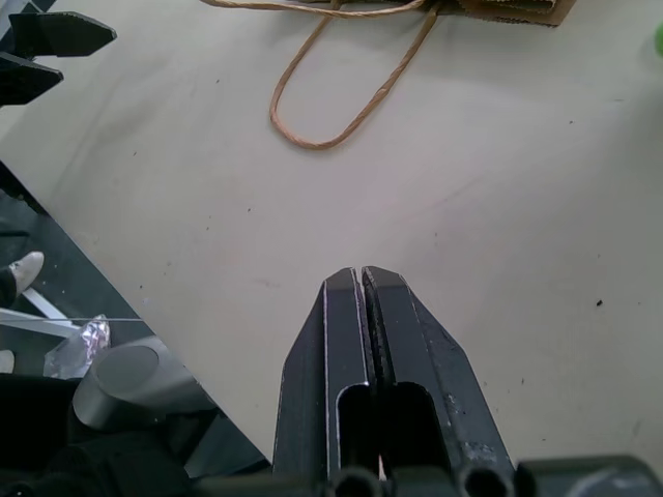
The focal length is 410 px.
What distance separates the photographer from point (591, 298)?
126mm

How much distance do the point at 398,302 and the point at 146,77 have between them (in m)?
0.337

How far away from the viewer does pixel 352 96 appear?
0.684 feet

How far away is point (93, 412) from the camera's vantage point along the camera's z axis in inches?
14.38

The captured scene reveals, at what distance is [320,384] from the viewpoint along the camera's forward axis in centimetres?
6.4

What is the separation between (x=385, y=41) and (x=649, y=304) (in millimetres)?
169

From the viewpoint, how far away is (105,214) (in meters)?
0.279

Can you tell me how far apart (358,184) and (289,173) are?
0.043 m

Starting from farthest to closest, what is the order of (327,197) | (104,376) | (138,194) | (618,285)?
1. (104,376)
2. (138,194)
3. (327,197)
4. (618,285)

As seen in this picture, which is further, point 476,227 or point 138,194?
point 138,194

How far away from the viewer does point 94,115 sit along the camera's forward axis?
1.144 ft

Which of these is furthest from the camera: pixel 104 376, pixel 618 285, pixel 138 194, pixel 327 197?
pixel 104 376

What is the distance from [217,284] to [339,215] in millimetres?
71

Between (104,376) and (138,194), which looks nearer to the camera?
(138,194)

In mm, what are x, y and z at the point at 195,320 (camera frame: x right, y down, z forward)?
(-65, 35, 201)

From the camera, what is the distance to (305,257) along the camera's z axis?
18.3 centimetres

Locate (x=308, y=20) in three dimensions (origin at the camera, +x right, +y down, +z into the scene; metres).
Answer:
(-0.011, -0.143, 0.253)

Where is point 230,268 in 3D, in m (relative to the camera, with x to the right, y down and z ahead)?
(-0.048, 0.010, 0.203)

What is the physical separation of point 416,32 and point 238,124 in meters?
0.112

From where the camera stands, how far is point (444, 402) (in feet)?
0.198

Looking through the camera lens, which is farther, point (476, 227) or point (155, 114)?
point (155, 114)

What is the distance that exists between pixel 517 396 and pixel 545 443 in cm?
1.4

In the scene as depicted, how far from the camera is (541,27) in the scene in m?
0.171
